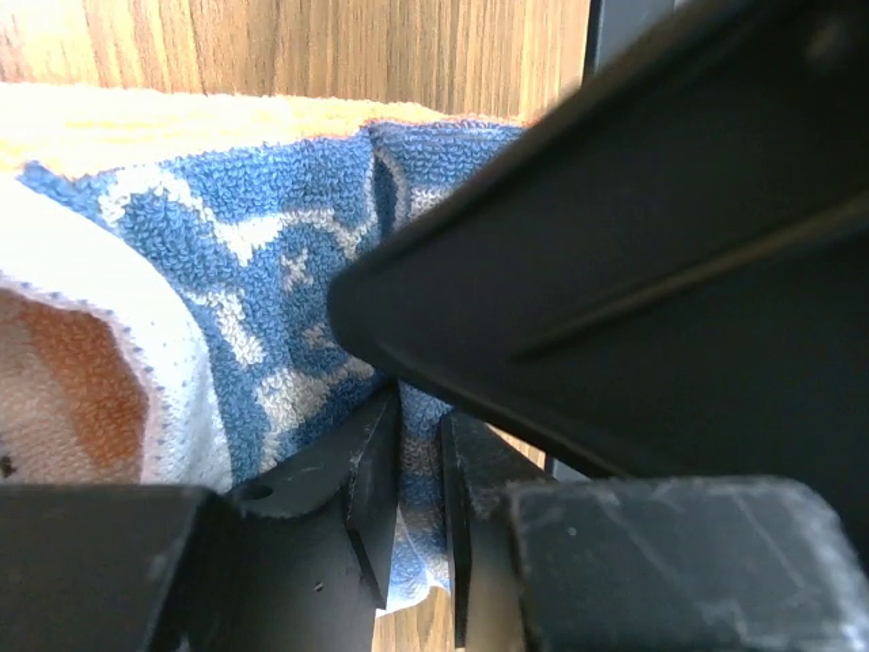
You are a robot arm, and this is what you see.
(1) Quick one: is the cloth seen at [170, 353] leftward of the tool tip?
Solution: Yes.
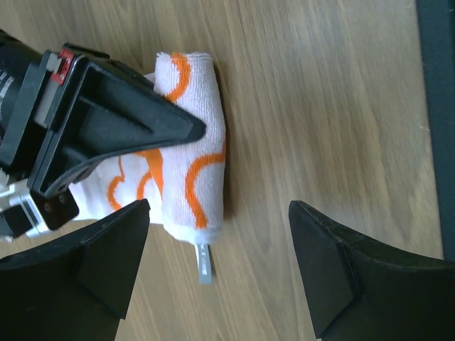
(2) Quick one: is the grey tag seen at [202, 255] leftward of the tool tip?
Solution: Yes.
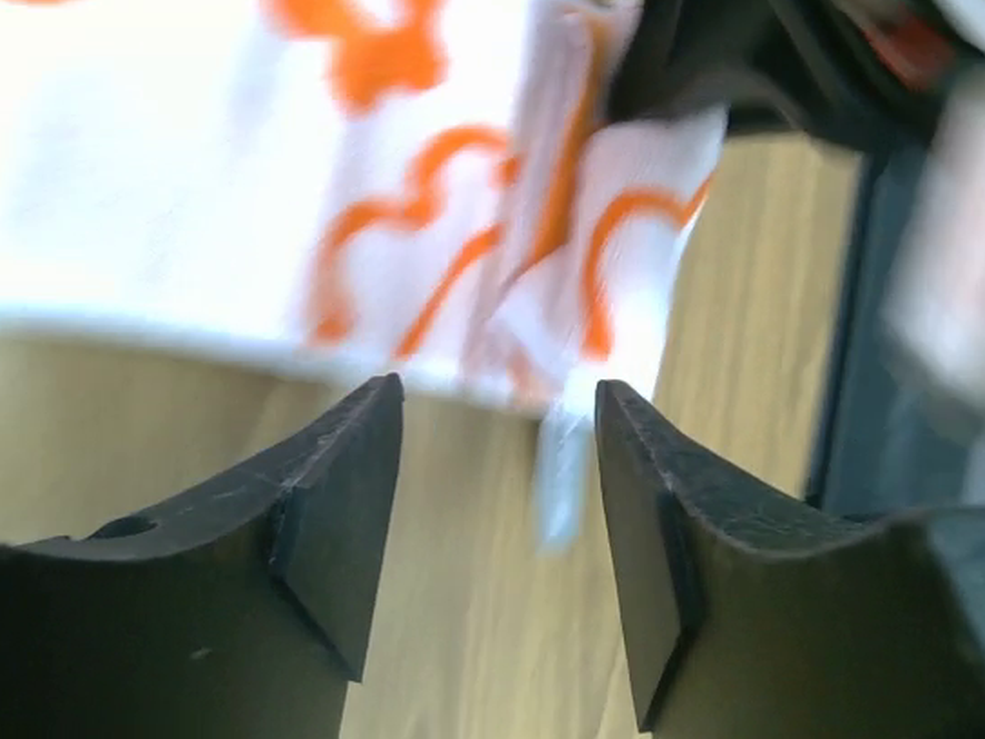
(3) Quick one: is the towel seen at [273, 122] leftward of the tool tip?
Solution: Yes.
